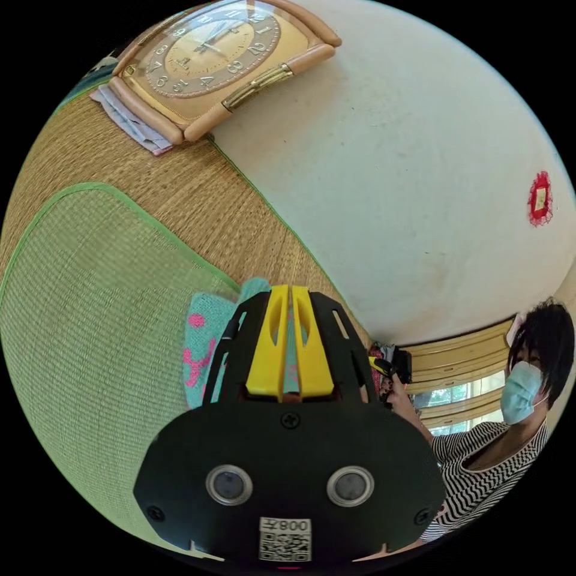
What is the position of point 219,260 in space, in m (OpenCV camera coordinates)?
(-0.106, -0.052, 0.238)

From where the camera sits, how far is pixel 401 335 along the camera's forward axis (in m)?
1.045

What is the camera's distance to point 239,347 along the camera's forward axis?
0.078 meters

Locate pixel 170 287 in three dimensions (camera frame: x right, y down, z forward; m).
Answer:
(-0.143, -0.009, 0.173)

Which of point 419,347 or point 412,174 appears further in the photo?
point 419,347

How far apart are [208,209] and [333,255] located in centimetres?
36.9

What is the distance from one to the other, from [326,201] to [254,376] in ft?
1.255

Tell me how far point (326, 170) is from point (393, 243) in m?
0.274

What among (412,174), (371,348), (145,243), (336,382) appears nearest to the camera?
(336,382)

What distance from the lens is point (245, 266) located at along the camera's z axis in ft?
0.931

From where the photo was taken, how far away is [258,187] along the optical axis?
1.086ft

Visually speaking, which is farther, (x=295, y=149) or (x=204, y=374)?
(x=295, y=149)

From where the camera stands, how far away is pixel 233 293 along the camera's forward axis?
0.809 feet

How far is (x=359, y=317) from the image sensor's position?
2.788 ft

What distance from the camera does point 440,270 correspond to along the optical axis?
1.493 feet

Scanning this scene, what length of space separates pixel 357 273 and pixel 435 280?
0.332 m

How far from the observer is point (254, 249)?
309mm

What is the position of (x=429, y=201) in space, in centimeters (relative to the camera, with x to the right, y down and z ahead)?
(32.3, -21.6, 27.5)

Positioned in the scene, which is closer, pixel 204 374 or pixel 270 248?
pixel 204 374

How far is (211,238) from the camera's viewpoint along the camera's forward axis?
9.11 inches

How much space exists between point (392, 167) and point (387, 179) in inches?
1.08

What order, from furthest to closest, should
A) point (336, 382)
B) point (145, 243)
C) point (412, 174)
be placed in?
point (412, 174), point (145, 243), point (336, 382)

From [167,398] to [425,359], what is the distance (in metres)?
1.650
